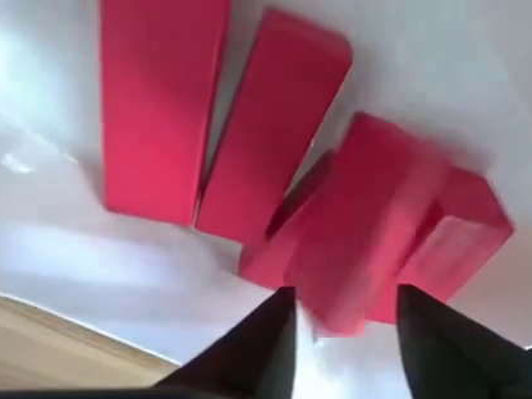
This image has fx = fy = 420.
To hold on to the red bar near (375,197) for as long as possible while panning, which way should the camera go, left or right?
Right.

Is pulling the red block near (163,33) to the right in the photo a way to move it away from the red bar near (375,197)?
No.

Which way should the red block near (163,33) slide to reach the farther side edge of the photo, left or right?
Right.

